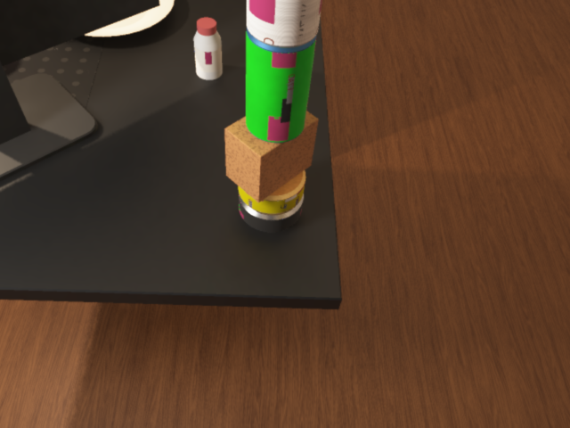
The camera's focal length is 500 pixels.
The box at (266, 158) sits 54.4cm from the camera.
The can at (277, 89) lies at a distance from the bottle at (207, 49) of about 35.3cm.
The distance between the lens and the bottle at (207, 49) is 78.9cm.
As the crow flies, the spot at pixel (294, 230) to the box at (266, 158) is 14.7cm.
The image puts the can at (277, 89) at a depth of 48.5cm.
The range from the camera to the spot at pixel (294, 230) is 66.3cm.
